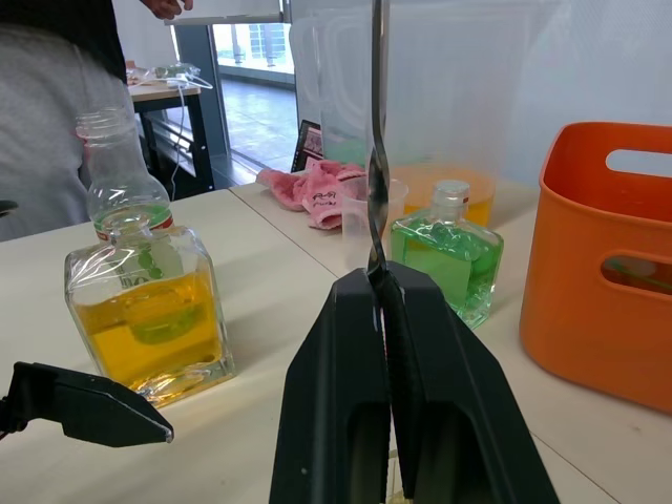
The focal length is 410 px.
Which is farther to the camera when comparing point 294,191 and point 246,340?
point 294,191

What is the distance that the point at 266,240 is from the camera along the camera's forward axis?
523 millimetres

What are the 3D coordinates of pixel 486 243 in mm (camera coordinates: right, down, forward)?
(125, -4, 345)

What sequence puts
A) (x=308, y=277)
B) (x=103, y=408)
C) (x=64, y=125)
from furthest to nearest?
1. (x=64, y=125)
2. (x=308, y=277)
3. (x=103, y=408)

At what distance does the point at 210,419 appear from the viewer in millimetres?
291

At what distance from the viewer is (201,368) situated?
30.0cm

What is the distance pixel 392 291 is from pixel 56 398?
164mm

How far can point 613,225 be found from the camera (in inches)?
9.30

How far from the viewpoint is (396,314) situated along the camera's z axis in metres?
0.071

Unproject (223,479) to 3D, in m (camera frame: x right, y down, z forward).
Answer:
(-0.070, 0.143, 0.252)

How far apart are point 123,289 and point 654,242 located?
0.313m

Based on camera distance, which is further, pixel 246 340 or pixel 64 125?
pixel 64 125

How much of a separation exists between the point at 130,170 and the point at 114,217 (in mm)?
61

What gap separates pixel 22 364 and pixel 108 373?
0.106 meters

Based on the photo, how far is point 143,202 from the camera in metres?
0.315

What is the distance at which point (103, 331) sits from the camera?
254mm

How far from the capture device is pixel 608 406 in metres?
0.292

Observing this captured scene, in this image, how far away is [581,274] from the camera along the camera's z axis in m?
0.262

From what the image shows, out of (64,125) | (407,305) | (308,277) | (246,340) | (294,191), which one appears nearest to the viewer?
(407,305)

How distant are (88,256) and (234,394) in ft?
0.464

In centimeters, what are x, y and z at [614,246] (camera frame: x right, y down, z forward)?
(16.4, -0.1, 24.2)

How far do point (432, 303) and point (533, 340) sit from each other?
28.4cm

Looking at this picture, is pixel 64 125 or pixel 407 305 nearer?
pixel 407 305
